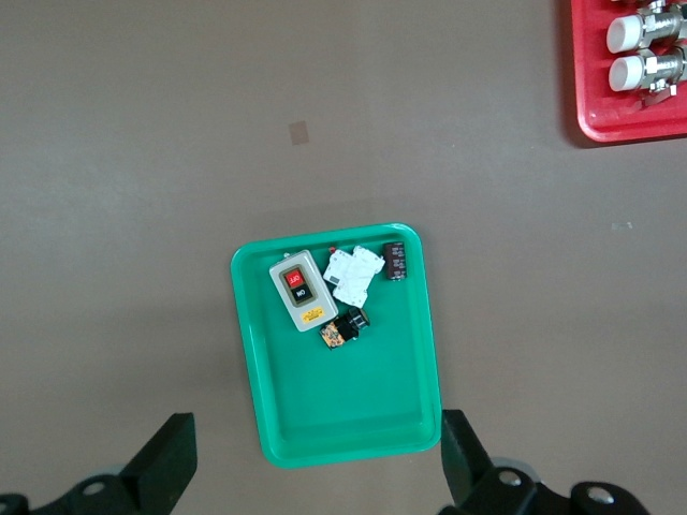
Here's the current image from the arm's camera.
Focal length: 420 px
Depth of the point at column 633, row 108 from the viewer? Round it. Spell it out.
Fifty-six centimetres

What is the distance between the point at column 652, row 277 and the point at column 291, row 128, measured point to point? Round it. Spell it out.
Fifty-five centimetres

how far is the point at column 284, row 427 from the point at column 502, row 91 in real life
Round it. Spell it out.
Fifty-seven centimetres

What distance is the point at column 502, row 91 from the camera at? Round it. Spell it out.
Fifty-six centimetres

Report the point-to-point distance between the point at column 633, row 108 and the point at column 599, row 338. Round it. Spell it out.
Thirty-two centimetres

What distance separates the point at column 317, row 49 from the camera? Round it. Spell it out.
Fifty-six centimetres

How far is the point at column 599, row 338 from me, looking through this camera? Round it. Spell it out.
Sixty centimetres

